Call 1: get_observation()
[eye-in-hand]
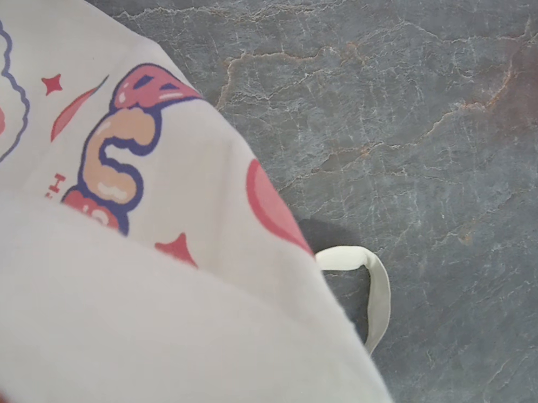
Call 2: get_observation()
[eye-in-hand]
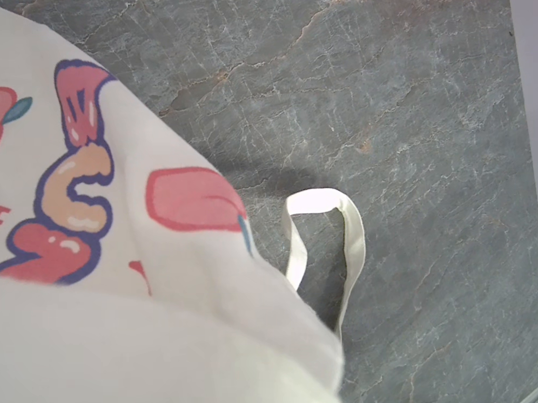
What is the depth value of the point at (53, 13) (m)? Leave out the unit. 0.265
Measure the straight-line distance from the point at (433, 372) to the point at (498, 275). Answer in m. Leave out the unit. 0.166
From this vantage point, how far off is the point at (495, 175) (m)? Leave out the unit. 0.562
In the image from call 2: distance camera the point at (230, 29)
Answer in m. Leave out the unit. 0.347
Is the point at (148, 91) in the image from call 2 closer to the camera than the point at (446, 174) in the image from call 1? yes
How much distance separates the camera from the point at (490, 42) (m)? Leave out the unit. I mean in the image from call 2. 0.555
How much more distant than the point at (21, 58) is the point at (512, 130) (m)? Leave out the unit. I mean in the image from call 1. 0.305
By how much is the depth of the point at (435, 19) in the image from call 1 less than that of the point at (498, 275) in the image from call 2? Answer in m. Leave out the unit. 0.103
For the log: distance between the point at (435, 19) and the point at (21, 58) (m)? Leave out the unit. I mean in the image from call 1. 0.437
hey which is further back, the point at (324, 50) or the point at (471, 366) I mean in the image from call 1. point at (471, 366)
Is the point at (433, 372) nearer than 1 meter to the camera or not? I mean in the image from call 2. yes
